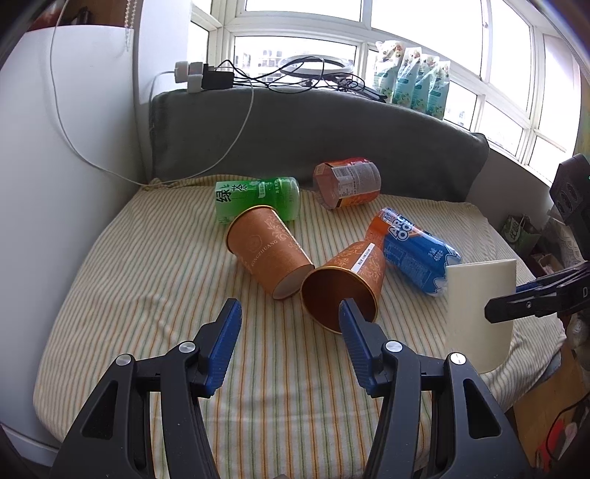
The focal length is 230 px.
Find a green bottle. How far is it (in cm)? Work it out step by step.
Pixel: (234, 196)
Edges: (215, 201), (299, 198)
Apparent size = sqrt((299 - 215)**2 + (201 - 198)**2) = 84 px
True size ~ 11.5 cm
Depth = focal length * true size / apparent size = 230 * 11.5 / 84 = 31.5 cm
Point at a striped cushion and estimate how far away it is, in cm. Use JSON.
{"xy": [290, 409], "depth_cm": 14.4}
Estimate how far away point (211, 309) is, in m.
0.212
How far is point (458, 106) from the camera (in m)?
0.964
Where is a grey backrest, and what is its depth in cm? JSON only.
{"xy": [423, 157], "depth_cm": 43.8}
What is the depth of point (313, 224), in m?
0.343
